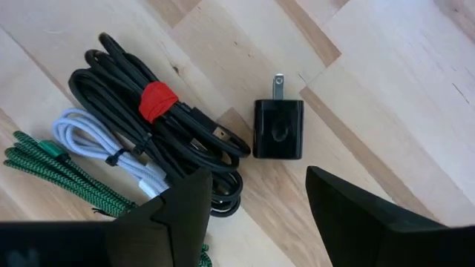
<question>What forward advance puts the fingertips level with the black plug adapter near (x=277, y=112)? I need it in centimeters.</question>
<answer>5.0 centimeters forward.</answer>
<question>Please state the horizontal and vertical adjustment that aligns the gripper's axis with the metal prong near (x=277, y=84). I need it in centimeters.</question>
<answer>Go 1.6 centimeters to the right and 3.2 centimeters up.</answer>
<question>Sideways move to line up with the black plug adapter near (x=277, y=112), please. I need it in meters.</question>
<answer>Around 0.014 meters to the right.</answer>
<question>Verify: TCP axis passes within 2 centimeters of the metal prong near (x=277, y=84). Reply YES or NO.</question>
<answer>NO</answer>
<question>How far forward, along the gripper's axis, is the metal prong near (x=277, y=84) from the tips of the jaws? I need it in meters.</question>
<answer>0.068 meters forward.</answer>
